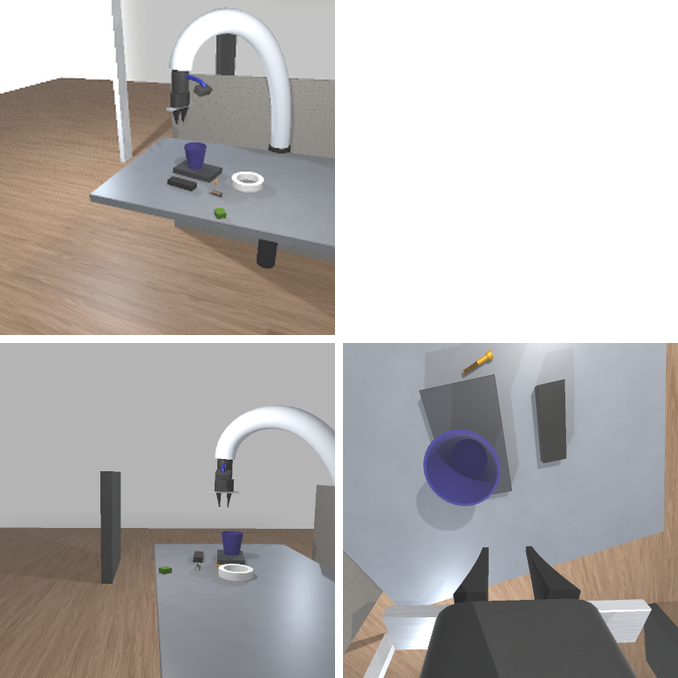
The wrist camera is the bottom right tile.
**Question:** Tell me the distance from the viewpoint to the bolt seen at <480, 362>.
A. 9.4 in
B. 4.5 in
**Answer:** A. 9.4 in

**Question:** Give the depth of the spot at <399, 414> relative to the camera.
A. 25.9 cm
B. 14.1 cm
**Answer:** A. 25.9 cm

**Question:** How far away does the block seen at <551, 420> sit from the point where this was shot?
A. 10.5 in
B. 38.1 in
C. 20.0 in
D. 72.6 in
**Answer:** A. 10.5 in

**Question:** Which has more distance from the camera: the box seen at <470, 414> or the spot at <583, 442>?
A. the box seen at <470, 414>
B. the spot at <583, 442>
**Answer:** B. the spot at <583, 442>

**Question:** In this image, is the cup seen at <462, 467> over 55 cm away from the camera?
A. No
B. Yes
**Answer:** A. No

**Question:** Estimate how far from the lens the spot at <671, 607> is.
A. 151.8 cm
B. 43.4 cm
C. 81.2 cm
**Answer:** A. 151.8 cm

